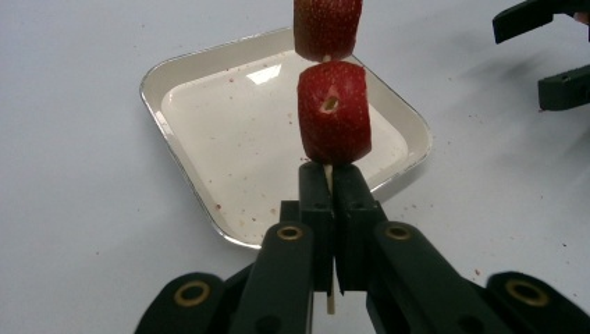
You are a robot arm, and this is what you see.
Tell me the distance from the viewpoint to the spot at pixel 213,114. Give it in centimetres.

20.2 centimetres.

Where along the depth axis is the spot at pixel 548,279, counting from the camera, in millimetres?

167 millimetres.

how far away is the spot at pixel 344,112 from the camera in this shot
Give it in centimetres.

8.5 centimetres.

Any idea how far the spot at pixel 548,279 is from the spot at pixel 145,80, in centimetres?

26.5 centimetres.

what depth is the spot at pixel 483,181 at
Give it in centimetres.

20.2 centimetres.

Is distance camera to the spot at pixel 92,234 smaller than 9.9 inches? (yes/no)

Yes.

